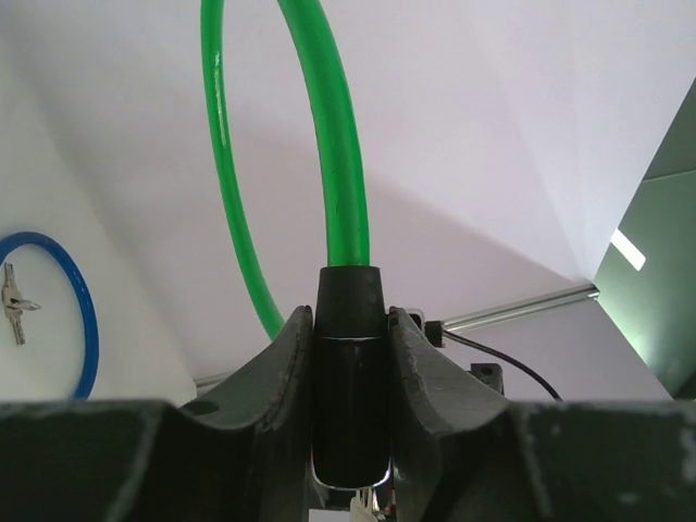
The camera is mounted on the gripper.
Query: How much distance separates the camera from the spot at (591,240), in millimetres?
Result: 992 mm.
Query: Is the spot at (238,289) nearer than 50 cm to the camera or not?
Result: No.
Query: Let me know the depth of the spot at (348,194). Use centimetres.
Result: 12.8 cm.
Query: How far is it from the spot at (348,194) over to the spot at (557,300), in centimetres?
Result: 108.9 cm.
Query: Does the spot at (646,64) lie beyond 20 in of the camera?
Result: Yes.
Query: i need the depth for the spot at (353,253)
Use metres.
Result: 0.127 m.
